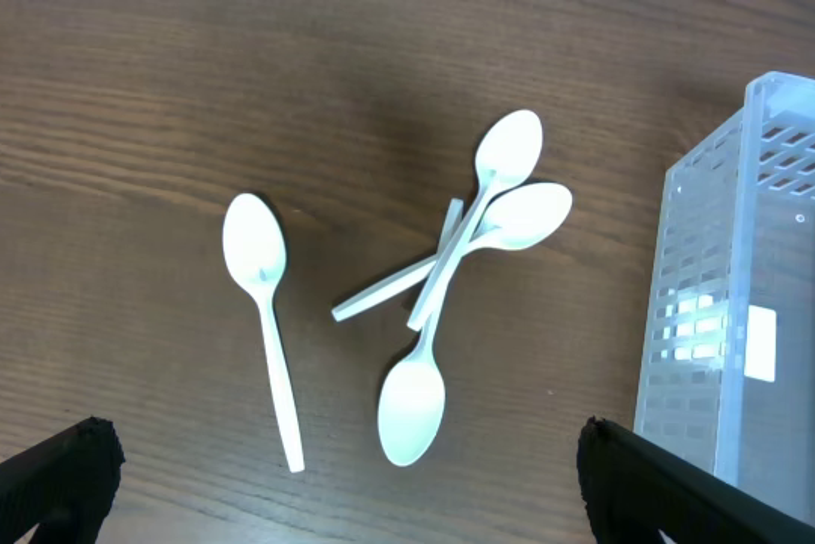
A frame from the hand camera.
Q: Lateral offset direction of the spoon at (254, 247) relative to the TCP: left or right?
A: left
Q: Would the gripper still be short of the spoon at (254, 247) after advancing 40 cm in the direction it points?
A: No
